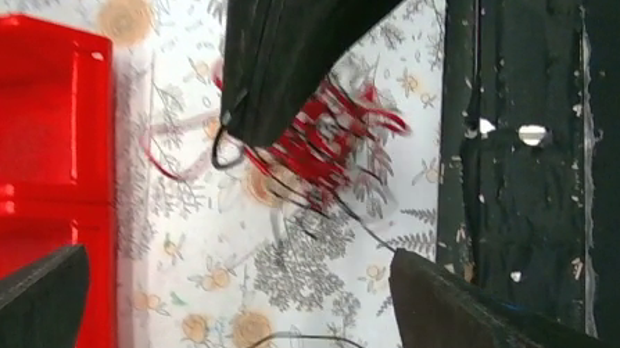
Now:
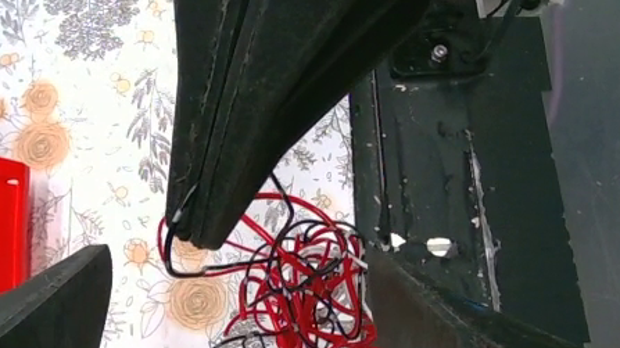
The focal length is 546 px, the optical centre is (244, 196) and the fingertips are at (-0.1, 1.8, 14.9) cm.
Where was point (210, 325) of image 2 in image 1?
[286, 203]
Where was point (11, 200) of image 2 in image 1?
[96, 74]
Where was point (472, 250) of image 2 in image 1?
[569, 140]
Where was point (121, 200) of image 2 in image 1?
[201, 77]
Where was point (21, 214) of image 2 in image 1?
[106, 88]
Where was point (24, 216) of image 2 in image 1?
[108, 91]
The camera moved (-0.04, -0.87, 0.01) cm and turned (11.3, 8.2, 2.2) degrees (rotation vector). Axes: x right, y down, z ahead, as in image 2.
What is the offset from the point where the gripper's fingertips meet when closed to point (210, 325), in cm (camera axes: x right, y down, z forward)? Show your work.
Match in image 1: (286, 203)
Lens distortion: small
With the camera's turn undone = (286, 203) rotated by (-11.3, -8.2, -2.2) degrees = (210, 312)
Shift in y = 312 - 325 = -13 px
Pixels from centre = 312 - 196 = 116 px
Depth = (focal length * move down - pixels from centre * move ahead) / shift = (546 * (-0.87) - 116 * 0.01) / (-13) = (-475.02 - 1.16) / (-13) = -476.18 / (-13) = 36.6 cm
Right of the camera = (x - centre x) * depth / focal length = (210 - 244) * 36.6 / 546 = -2.3 cm
Down from the camera = (y - centre y) * depth / focal length = (325 - 196) * 36.6 / 546 = 8.6 cm
From the fingertips = (right, down, depth) - fingertips = (-2.3, 8.6, 36.6) - (-0.1, 1.8, 14.9) = (-2.2, 6.8, 21.7) cm
Is that point where the fingertips would close? no
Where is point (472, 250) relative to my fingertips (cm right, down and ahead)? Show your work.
Match in image 1: (569, 140)
Lens distortion: small, but the shift is too small to rely on once the turn is undone
Estimated depth ~ 36.6 cm
Right of the camera = (x - centre x) * depth / focal length = (472 - 244) * 36.6 / 546 = 15.3 cm
Down from the camera = (y - centre y) * depth / focal length = (250 - 196) * 36.6 / 546 = 3.6 cm
From the fingertips = (right, down, depth) - fingertips = (15.3, 3.6, 36.6) - (-0.1, 1.8, 14.9) = (15.4, 1.8, 21.7) cm
Is that point where the fingertips would close? no
